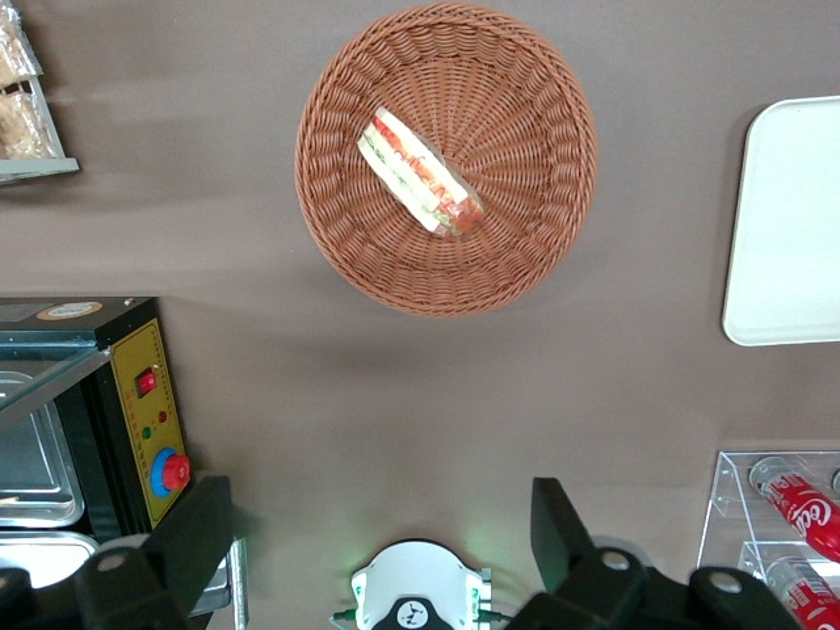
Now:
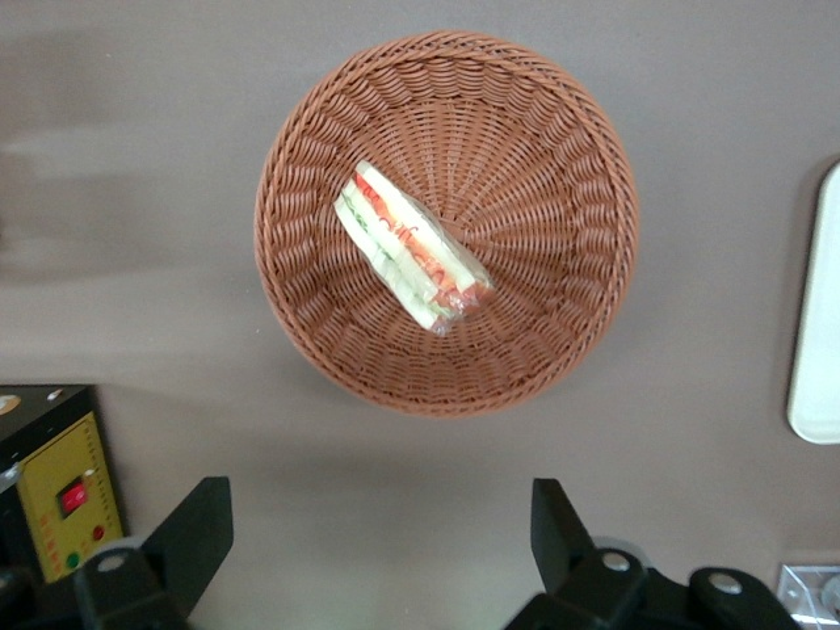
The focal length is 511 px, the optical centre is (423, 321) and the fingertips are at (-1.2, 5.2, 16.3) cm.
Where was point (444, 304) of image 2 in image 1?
[444, 212]
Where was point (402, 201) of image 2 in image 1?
[412, 137]
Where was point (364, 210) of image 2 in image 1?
[382, 146]
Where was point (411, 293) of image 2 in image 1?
[419, 205]
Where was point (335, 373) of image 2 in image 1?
[357, 280]
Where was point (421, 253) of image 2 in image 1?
[427, 175]
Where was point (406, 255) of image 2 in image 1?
[415, 178]
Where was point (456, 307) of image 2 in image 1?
[453, 215]
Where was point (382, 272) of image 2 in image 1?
[397, 192]
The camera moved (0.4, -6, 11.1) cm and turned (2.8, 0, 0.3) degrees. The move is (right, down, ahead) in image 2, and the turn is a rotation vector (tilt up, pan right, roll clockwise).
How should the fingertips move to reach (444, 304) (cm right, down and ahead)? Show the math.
Same point in image 1: (444, 212)
Lens distortion: small
With the camera's turn undone = (444, 212) rotated by (-2.8, 0, -0.3) degrees = (443, 238)
Disparity in y = 238 − 304 = -66 px
Pixels from centre = 238 − 321 = -83 px
Depth = (focal length × move down − pixels from centre × move ahead) / disparity = (511 × (-6) − (-83) × 11.1) / (-66) = (-3066 − (-921.3)) / (-66) = -2144.7 / (-66) = 32.5 cm
Right of the camera = (x − centre x) × depth / focal length = (444 − 423) × 32.5 / 511 = 1.3 cm
Down from the camera = (y − centre y) × depth / focal length = (304 − 321) × 32.5 / 511 = -1.1 cm
Offset = (right, down, depth) − fingertips = (1.3, -1.1, 32.5) − (-1.2, 5.2, 16.3) = (2.5, -6.3, 16.2) cm
If I closed now, would that point be between the fingertips? no
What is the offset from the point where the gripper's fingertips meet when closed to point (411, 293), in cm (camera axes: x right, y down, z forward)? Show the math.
Same point in image 1: (419, 205)
Lens distortion: small
With the camera's turn undone = (419, 205) rotated by (-2.8, 0, -0.3) degrees = (419, 231)
Disparity in y = 231 − 293 = -62 px
Pixels from centre = 231 − 321 = -90 px
Depth = (focal length × move down − pixels from centre × move ahead) / disparity = (511 × (-6) − (-90) × 11.1) / (-62) = (-3066 − (-999)) / (-62) = -2067 / (-62) = 33.3 cm
Right of the camera = (x − centre x) × depth / focal length = (411 − 423) × 33.3 / 511 = -0.8 cm
Down from the camera = (y − centre y) × depth / focal length = (293 − 321) × 33.3 / 511 = -1.8 cm
Offset = (right, down, depth) − fingertips = (-0.8, -1.8, 33.3) − (-1.2, 5.2, 16.3) = (0.4, -7.0, 17.0) cm
If I closed now, would that point be between the fingertips? no
